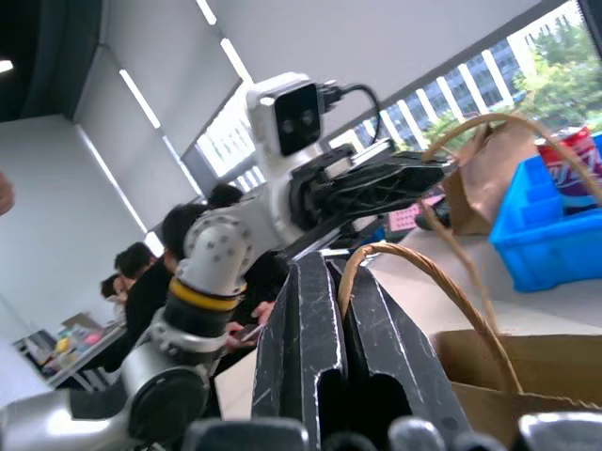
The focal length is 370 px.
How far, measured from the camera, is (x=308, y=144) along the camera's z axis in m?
0.25

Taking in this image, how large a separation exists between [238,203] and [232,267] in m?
0.05

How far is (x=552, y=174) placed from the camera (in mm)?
478

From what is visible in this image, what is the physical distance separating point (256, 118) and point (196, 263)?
0.13 meters

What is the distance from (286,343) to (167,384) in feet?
0.87

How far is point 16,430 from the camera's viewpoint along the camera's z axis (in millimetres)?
267

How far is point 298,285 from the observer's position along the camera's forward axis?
0.245 ft

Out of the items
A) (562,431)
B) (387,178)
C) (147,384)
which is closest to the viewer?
(562,431)

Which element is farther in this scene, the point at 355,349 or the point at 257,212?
the point at 257,212

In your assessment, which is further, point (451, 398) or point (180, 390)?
point (180, 390)

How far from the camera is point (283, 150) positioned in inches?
9.58

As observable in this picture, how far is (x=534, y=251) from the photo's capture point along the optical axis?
0.44m

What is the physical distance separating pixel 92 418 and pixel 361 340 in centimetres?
31.8

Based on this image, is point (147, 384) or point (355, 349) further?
point (147, 384)

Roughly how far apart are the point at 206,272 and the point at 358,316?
0.801 ft

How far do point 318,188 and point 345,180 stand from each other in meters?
0.02

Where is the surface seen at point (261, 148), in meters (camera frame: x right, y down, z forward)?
(-0.023, -0.052, 0.252)

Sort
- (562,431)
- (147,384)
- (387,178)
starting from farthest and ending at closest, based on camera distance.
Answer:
(147,384) → (387,178) → (562,431)

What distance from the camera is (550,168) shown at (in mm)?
474

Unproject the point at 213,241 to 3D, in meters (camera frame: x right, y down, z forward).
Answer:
(-0.065, 0.013, 0.293)

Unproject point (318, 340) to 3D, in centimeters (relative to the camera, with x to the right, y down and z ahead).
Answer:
(0.4, 1.9, 6.1)

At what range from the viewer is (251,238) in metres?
0.31

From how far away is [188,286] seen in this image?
0.30 metres
